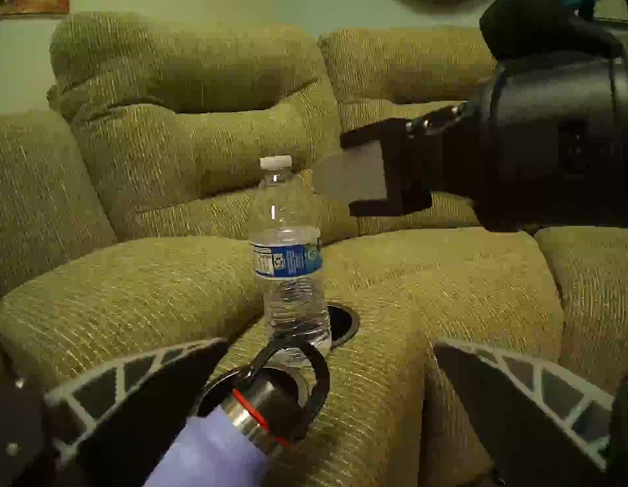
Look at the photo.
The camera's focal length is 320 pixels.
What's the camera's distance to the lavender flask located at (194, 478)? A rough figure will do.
6 inches

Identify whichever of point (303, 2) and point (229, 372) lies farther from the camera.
Point (303, 2)

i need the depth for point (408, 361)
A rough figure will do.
13 inches

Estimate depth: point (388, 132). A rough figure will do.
5 inches

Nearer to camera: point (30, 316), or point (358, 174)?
Point (358, 174)

